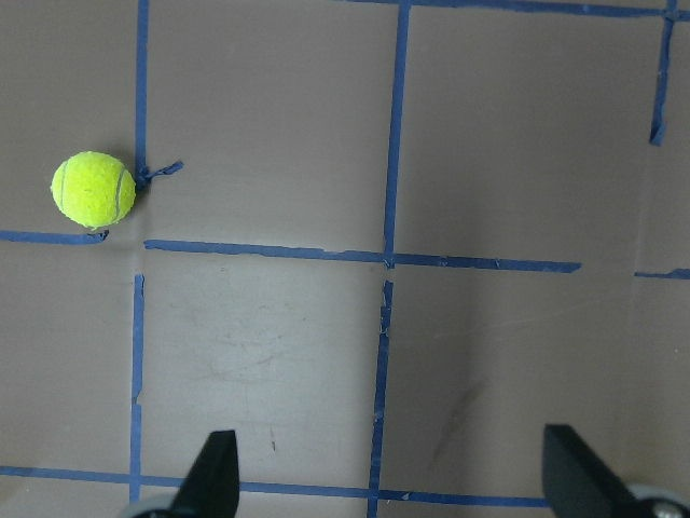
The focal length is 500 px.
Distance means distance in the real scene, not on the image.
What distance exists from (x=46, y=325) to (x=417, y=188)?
38.3cm

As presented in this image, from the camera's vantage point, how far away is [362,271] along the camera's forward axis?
1.574 ft

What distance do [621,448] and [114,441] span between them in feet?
1.656

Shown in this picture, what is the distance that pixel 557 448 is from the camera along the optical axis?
135mm

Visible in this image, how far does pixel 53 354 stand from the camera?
48.9 cm

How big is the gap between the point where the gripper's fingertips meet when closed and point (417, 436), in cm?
36.0

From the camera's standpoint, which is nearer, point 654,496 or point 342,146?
point 342,146

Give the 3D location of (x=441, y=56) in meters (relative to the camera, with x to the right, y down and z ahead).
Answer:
(0.086, -0.188, 0.460)

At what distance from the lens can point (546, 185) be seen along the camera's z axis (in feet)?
1.546

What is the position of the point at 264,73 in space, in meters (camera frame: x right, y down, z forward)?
(-0.077, -0.173, 0.462)

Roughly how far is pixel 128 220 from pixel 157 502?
284mm

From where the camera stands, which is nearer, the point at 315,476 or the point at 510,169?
the point at 510,169

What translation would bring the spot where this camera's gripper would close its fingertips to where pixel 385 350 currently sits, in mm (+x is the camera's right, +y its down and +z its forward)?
(24, 29, 327)

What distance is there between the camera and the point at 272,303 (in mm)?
483

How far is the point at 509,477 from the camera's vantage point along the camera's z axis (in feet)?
1.640

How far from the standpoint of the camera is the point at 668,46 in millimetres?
458

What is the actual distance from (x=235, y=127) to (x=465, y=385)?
331 millimetres

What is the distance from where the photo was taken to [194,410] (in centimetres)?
49.4

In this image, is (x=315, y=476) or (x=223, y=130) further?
(x=315, y=476)

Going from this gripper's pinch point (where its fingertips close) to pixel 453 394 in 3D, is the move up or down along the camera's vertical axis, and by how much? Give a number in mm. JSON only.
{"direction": "down", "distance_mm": 74}

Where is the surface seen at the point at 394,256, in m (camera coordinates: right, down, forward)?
(0.044, -0.005, 0.478)

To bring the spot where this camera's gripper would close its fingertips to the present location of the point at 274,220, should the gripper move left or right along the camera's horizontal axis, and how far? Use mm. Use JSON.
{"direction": "left", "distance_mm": 82}

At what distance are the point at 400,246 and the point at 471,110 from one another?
0.142m

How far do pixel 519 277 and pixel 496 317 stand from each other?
0.044 metres

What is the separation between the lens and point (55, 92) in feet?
1.523
